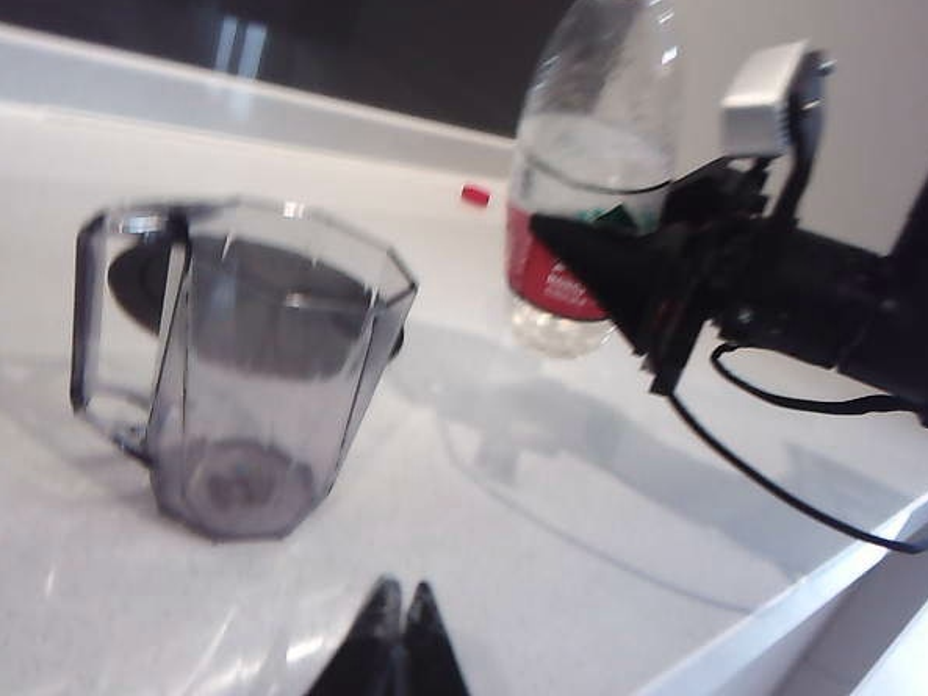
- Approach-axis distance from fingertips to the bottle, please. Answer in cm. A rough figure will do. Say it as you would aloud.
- twenty-five centimetres
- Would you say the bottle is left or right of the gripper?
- right
